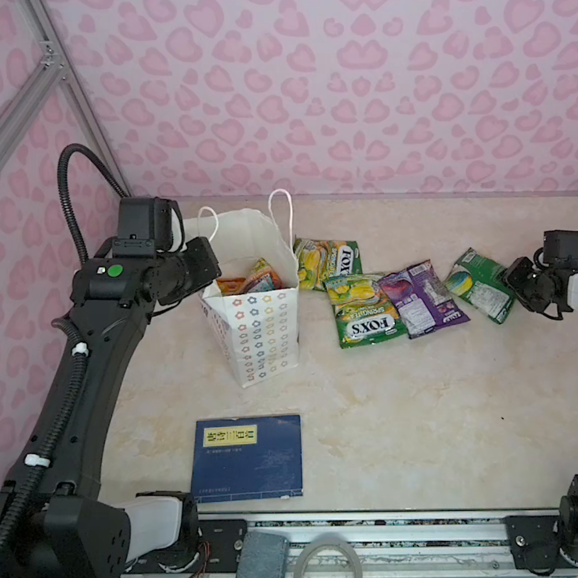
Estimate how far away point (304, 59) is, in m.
0.989
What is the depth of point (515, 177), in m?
1.229
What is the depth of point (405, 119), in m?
1.094
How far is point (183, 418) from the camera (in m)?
0.878
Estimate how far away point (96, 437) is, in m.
0.436
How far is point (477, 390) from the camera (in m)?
0.917
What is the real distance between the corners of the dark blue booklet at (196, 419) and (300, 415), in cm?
18.3
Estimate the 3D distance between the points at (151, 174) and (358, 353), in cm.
67.7
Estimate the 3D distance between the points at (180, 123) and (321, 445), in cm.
74.1
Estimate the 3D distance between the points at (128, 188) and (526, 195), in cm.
101.7
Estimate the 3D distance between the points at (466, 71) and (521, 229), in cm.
41.1
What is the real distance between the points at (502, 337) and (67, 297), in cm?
90.0
